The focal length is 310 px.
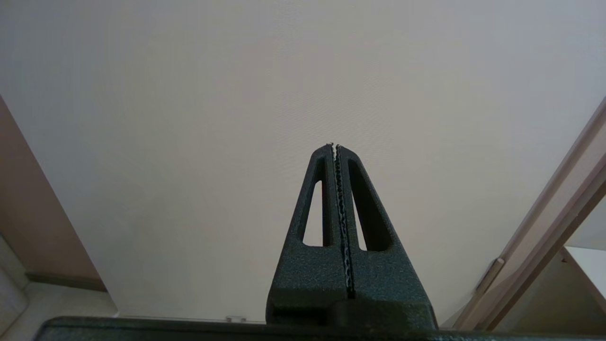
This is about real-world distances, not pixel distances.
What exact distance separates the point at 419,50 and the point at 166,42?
0.337 metres

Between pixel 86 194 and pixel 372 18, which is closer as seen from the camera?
pixel 372 18

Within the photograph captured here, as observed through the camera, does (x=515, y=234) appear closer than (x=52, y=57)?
No

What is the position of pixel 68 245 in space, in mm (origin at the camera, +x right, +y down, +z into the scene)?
(-661, 205, 854)

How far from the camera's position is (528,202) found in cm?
53.0

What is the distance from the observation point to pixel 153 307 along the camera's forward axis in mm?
851

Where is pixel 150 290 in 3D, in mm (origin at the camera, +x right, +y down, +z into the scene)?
(-399, 307, 791)

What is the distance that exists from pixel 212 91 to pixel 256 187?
18.6 cm

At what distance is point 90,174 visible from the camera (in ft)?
1.847

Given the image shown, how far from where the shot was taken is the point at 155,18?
395 millimetres

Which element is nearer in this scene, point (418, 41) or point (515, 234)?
point (418, 41)

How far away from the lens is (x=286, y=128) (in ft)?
1.566

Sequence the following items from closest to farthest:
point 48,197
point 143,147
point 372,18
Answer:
point 372,18, point 143,147, point 48,197

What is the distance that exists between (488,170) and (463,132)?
0.089 m

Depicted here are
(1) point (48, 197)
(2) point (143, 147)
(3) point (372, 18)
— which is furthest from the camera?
(1) point (48, 197)

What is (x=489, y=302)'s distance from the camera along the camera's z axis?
0.691 meters

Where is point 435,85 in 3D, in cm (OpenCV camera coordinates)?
(18.2, -12.0, 42.5)

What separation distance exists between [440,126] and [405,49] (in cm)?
13.1

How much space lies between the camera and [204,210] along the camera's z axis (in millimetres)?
597

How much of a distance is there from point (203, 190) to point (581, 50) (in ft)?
1.941

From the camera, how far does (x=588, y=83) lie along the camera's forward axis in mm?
402

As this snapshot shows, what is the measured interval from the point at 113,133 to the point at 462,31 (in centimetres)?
54.1

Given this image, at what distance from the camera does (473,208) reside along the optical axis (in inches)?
21.60
